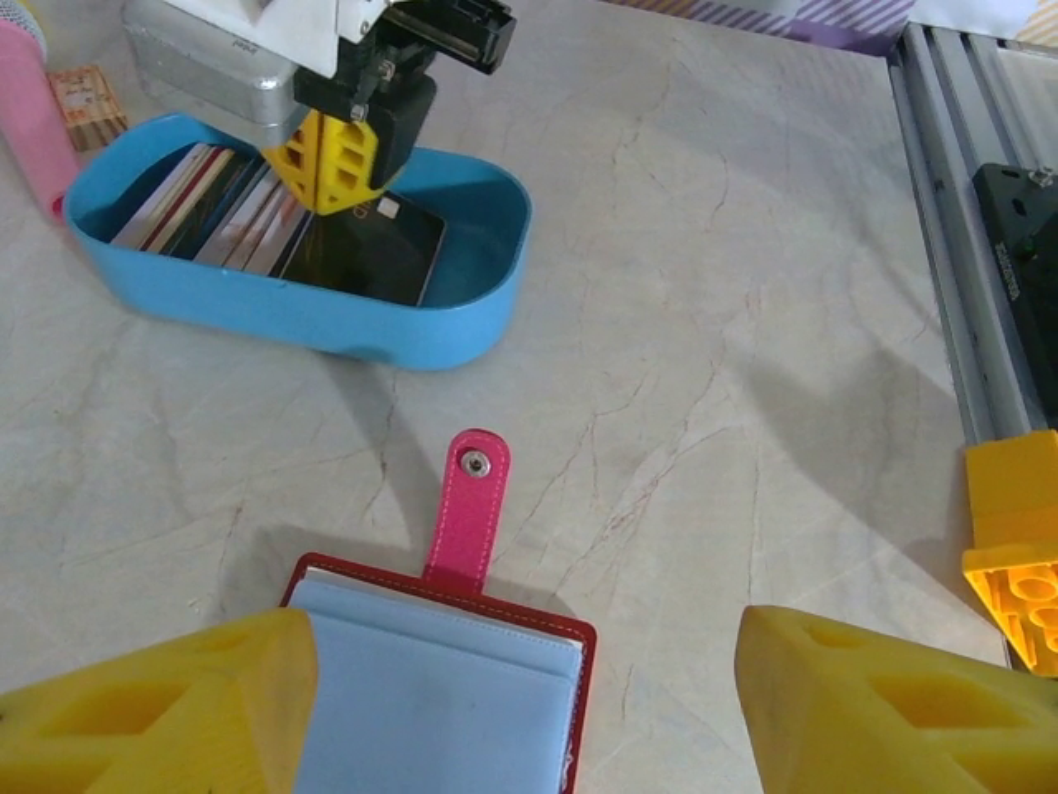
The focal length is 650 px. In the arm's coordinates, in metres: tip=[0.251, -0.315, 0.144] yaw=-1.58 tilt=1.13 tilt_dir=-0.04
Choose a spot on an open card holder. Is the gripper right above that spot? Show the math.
Open card holder: at (438, 679)
Spot straight below the gripper: (495, 776)
Offset right in the picture ≈ -0.018 m
Offset up in the picture ≈ 0.026 m
Picture right, in the arm's axes = (cos(yaw), sin(yaw)) = (cos(-1.58), sin(-1.58)) = (-0.009, -1.000)
Picture up, in the arm's axes = (-sin(yaw), cos(yaw)) = (1.000, -0.009)
Move = offset right × picture right + offset up × picture up = -0.018 × (-0.009, -1.000) + 0.026 × (1.000, -0.009) = (0.026, 0.018) m
New position = tip + move = (0.251, -0.315) + (0.026, 0.018) = (0.277, -0.297) m
Length of the move = √(0.026² + 0.018²) = 0.032 m
Lined up (within 0.02 m)? 0.032 ≥ 0.02, so no
